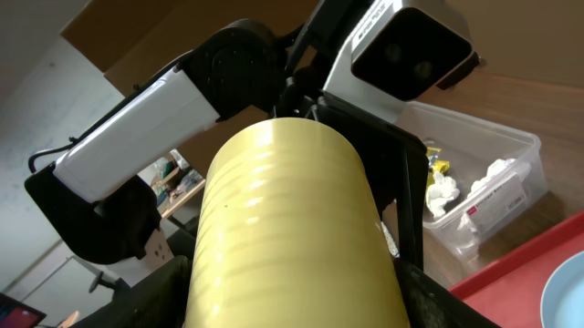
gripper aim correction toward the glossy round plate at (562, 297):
right 29.5 cm; down 19.4 cm
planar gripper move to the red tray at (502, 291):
right 26.3 cm; down 22.5 cm
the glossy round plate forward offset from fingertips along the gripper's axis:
16.0 cm
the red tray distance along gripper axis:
19.5 cm
